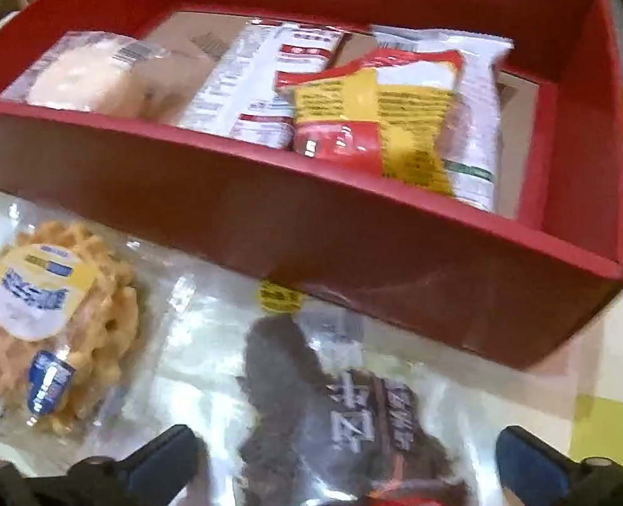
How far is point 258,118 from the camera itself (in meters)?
0.199

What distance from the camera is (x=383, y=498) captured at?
11.7cm

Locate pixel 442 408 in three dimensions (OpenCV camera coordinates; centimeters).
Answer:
(4.3, 5.1, 14.4)

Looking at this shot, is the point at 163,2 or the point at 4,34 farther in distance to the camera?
the point at 163,2

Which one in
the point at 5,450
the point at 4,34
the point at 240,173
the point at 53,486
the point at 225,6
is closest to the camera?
the point at 53,486

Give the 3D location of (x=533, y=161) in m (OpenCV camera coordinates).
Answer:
(0.101, -0.046, 0.197)

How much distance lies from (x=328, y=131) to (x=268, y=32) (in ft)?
0.406

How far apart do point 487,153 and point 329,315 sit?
0.091 metres

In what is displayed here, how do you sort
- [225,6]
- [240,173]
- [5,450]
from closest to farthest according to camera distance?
[240,173] → [5,450] → [225,6]

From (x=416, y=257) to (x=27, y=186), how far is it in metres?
0.177

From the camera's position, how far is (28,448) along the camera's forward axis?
0.144 meters

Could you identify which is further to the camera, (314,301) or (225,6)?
(225,6)

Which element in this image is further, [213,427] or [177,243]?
[177,243]

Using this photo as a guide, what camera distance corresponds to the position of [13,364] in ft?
0.433

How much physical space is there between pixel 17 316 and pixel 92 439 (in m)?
0.052

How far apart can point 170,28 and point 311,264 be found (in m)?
0.219

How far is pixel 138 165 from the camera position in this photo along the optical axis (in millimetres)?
134

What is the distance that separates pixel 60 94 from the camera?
178mm

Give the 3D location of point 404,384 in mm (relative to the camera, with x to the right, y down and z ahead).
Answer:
(31, 43, 147)

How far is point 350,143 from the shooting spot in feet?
0.491

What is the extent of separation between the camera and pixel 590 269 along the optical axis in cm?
9.3

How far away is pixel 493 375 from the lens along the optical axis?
148 millimetres

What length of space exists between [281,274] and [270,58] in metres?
0.125
